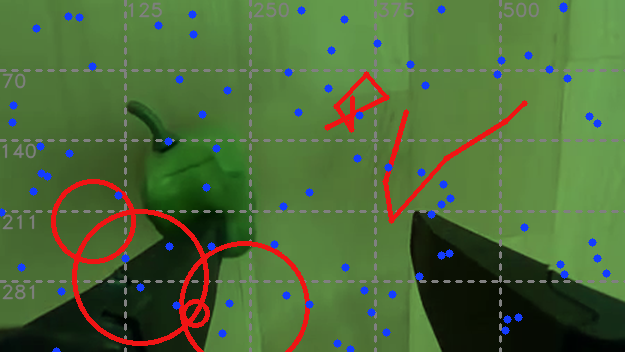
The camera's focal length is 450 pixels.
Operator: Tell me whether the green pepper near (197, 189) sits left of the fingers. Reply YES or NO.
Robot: YES
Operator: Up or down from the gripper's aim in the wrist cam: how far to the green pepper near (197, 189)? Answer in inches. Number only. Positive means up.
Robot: +0.6
